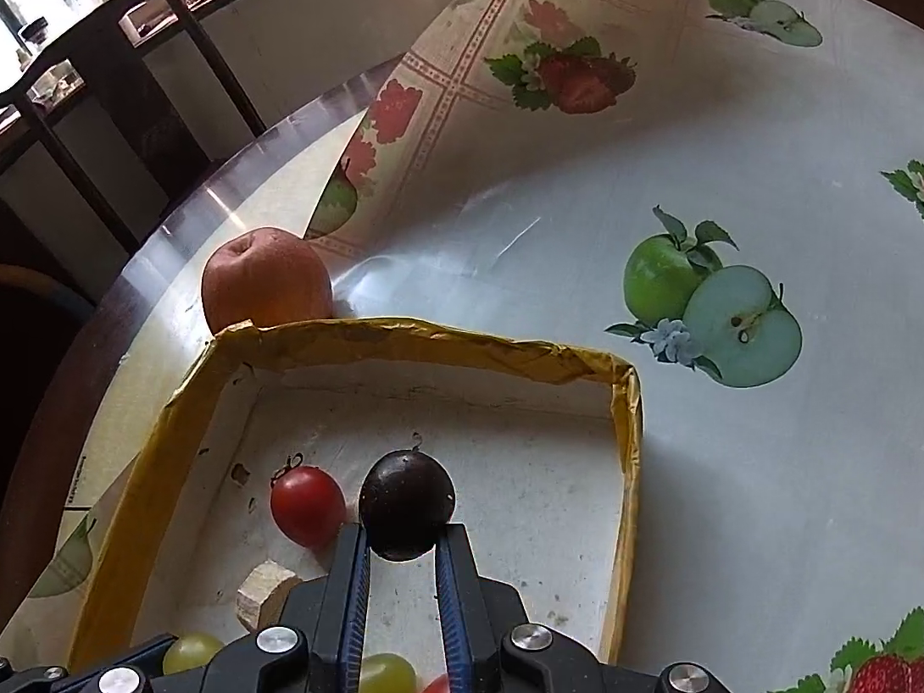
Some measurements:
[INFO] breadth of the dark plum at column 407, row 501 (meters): 0.024
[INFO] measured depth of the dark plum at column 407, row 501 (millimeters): 119
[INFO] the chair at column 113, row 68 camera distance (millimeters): 740
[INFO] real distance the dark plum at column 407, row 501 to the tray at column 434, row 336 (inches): 3.9
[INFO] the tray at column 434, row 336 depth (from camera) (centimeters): 20.3
